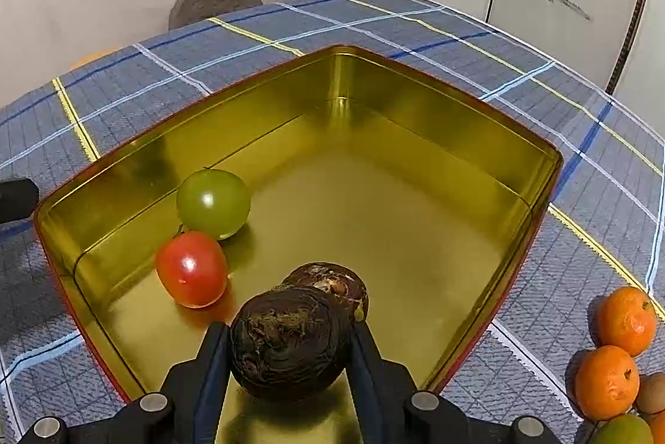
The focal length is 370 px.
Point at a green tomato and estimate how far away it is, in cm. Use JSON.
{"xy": [211, 197], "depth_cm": 16.9}
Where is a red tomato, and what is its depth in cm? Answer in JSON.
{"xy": [191, 261], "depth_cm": 15.1}
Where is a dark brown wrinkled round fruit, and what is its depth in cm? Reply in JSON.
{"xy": [290, 332], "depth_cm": 10.2}
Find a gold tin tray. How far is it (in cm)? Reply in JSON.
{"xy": [372, 167], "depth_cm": 22.4}
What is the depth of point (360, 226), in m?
0.195
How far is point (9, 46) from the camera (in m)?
0.999
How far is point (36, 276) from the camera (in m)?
0.179
